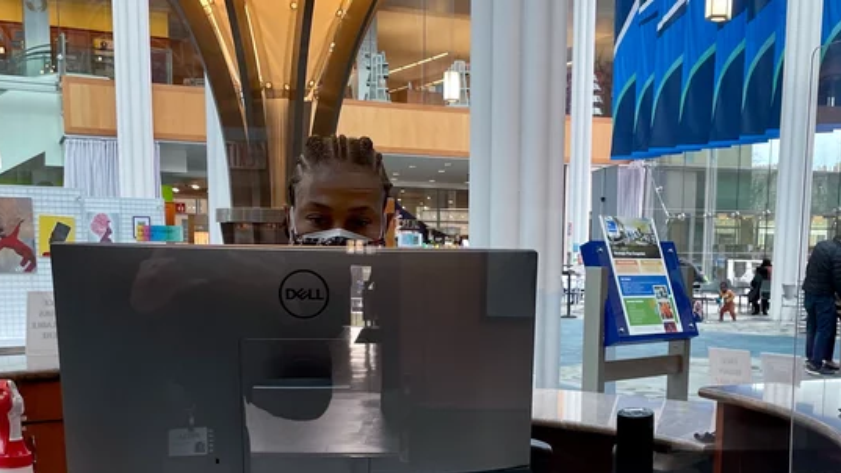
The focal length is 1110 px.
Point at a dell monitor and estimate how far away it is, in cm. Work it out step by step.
Position in the image: (270, 346)
Opposite edges: (63, 384), (528, 379)
Span in the image = √((528 − 63)² + (384 − 379)²) = 465 px
Real span ≈ 51.9 cm
Distance = focal length × real span / span in the image = 1110 × 51.9 / 465 = 123.9 cm
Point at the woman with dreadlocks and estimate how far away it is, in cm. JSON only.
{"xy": [354, 215], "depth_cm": 205.4}
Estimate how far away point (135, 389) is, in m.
1.236
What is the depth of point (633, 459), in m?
1.680
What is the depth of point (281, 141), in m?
2.061
